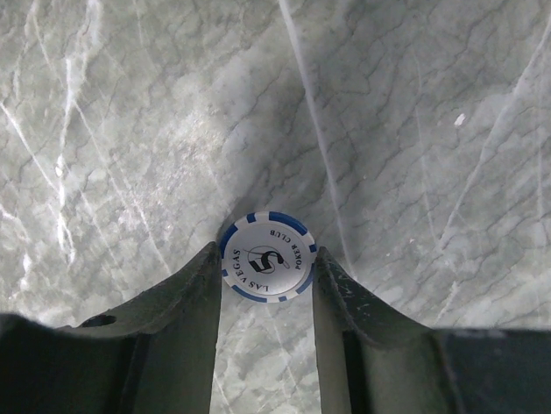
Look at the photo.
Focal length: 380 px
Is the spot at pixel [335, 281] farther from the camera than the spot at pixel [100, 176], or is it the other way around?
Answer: the spot at pixel [100, 176]
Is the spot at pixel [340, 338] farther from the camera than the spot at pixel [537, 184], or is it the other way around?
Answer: the spot at pixel [537, 184]
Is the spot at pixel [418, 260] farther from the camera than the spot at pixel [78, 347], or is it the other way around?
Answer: the spot at pixel [418, 260]
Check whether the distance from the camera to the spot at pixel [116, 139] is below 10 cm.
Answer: no
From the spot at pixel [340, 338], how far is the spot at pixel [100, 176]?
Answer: 11.4 cm
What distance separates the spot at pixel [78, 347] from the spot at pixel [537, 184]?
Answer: 15.4 cm
